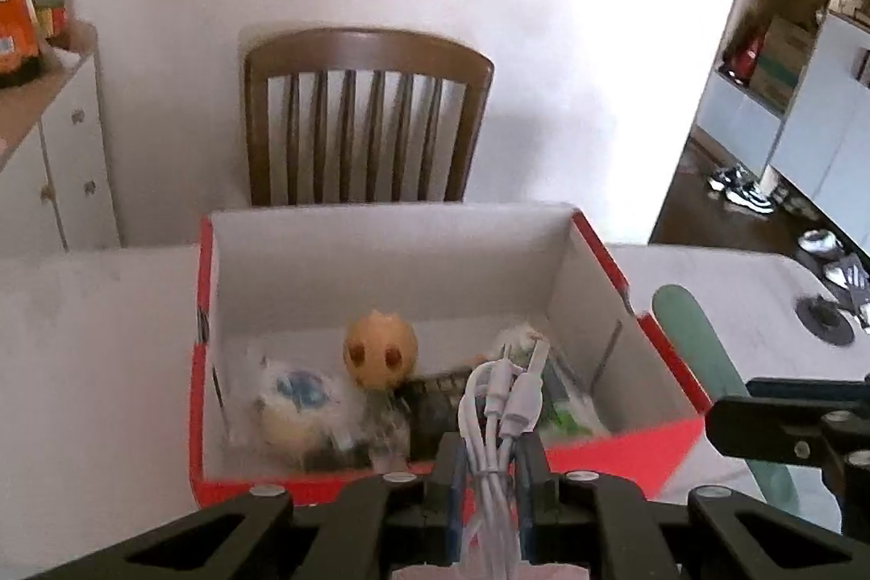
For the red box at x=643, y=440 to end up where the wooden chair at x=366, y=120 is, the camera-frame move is 317 millimeters left, 424 millimeters up and 806 millimeters forward.
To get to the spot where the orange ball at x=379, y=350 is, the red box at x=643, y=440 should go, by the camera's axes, 146 millimeters left, 44 millimeters up and 49 millimeters forward.
